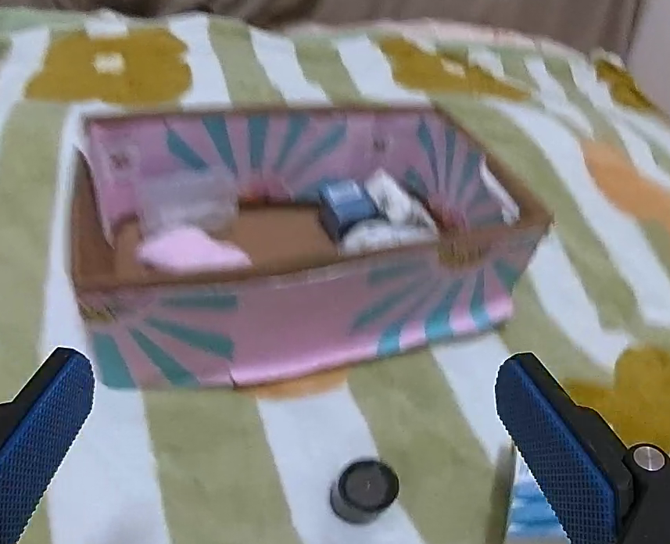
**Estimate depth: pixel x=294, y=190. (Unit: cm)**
41.9cm

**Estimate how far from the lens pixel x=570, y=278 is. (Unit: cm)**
44.5cm

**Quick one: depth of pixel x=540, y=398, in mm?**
93mm

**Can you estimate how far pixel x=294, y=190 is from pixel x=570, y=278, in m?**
0.286m

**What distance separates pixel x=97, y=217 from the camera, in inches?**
11.8in

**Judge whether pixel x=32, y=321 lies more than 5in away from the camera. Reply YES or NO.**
YES

